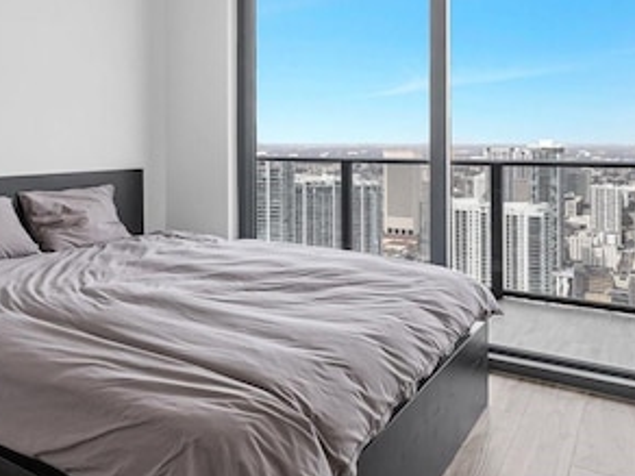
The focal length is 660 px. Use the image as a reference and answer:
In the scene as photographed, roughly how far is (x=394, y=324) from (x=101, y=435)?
95cm

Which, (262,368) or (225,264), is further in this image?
(225,264)

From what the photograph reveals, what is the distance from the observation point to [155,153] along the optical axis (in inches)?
162

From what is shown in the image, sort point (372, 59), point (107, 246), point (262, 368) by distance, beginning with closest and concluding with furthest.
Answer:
point (262, 368) < point (107, 246) < point (372, 59)

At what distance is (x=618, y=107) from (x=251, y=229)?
215 centimetres

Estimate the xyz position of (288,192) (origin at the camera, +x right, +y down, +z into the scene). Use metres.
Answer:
(-0.23, -0.32, 4.61)

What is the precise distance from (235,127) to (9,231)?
1654 millimetres

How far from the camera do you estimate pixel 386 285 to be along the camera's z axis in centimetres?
245

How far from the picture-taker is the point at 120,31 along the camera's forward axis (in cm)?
372

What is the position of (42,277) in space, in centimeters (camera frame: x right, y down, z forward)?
(-104, 15, 237)

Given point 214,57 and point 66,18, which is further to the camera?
point 214,57

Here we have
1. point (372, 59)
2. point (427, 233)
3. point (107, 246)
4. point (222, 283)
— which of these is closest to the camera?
point (222, 283)

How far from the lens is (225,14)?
3.85 meters

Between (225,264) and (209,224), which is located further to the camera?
(209,224)

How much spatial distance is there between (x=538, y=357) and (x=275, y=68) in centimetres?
220

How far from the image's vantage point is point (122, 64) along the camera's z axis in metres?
3.77

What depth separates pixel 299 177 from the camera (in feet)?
15.2

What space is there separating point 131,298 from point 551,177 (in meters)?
2.98

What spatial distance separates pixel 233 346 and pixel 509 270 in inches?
123

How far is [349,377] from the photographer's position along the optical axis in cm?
171

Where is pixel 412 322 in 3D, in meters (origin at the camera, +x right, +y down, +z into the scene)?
(0.26, 0.24, 2.15)

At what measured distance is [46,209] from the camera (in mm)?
3045

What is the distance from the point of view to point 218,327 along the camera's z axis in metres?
1.95
